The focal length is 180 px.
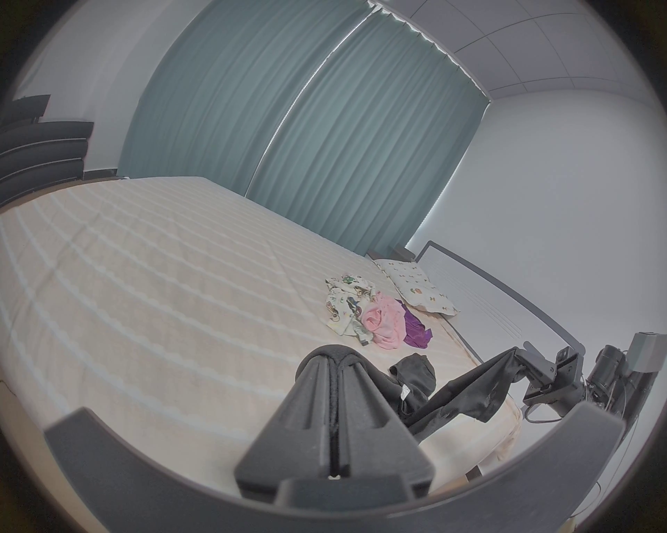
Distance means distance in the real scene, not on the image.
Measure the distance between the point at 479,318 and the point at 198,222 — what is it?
59.37 inches

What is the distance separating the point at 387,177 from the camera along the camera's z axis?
5.236ft

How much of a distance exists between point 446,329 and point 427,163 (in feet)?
5.177

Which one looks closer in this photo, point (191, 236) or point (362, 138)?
point (191, 236)

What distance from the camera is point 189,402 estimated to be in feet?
0.514

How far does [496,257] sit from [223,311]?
4.833 feet

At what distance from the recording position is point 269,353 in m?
0.305

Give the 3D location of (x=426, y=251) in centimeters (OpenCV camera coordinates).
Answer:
(87.7, -14.3, 157.8)

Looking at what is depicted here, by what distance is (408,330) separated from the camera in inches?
25.37

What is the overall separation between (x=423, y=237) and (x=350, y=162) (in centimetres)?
102.9

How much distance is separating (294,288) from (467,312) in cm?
112.6

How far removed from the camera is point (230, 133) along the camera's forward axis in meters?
1.225

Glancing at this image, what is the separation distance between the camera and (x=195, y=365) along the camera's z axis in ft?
0.669

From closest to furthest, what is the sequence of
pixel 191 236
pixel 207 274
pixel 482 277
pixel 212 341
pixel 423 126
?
pixel 212 341 → pixel 207 274 → pixel 191 236 → pixel 482 277 → pixel 423 126

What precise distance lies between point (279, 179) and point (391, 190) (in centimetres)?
106.7

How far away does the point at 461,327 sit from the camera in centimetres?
98.6

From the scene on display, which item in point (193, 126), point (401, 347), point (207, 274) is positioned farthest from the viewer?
point (193, 126)

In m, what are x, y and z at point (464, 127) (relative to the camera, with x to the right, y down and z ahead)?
(1.456, -1.537, 1.389)

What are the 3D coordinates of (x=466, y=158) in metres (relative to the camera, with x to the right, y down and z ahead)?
(1.433, -1.160, 1.486)

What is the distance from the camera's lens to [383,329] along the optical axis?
1.698ft

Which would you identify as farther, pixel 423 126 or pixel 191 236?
pixel 423 126

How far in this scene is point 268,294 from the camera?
1.489 ft

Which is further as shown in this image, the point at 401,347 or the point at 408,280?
the point at 408,280
